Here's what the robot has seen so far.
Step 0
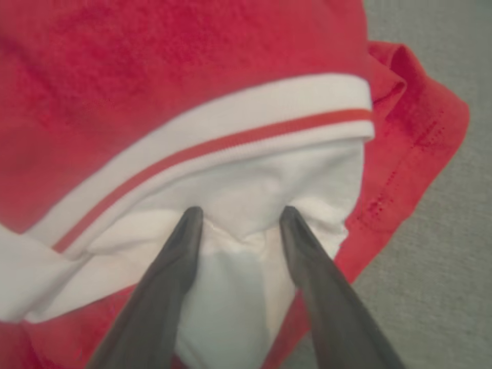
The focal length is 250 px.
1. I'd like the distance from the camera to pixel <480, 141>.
approximately 14 cm
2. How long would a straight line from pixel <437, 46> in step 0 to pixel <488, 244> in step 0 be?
approximately 13 cm
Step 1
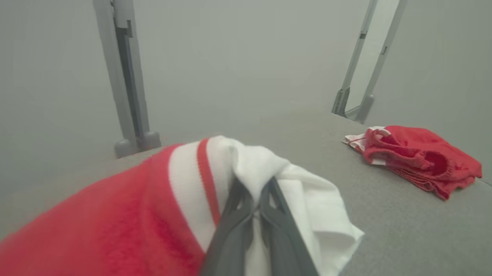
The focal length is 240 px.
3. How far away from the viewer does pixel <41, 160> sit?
approximately 50 cm
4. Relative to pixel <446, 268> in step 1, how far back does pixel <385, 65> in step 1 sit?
approximately 80 cm
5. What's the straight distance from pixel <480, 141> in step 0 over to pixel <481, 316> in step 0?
approximately 9 cm
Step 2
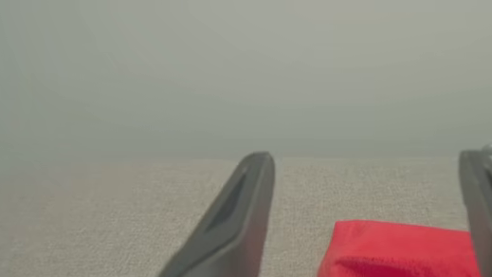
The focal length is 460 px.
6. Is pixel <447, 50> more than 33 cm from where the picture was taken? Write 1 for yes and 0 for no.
1
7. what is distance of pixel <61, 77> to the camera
approximately 78 cm
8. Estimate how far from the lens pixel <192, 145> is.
approximately 82 cm
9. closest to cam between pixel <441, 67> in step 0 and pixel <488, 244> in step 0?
pixel <488, 244> in step 0
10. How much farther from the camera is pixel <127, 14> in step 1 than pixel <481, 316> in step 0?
41 cm
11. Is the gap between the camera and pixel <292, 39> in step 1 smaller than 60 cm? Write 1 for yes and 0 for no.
0
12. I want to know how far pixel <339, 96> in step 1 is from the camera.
approximately 120 cm
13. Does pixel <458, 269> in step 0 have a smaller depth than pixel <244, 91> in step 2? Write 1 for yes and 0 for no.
1
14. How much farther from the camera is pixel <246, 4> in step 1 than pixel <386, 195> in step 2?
26 cm
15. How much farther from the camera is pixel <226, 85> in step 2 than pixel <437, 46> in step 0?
59 cm
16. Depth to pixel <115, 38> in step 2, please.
approximately 75 cm
